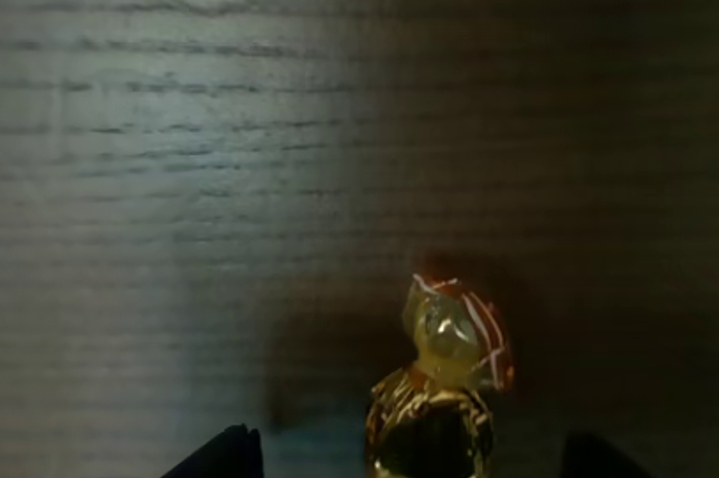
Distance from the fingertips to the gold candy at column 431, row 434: 0.5 inches.
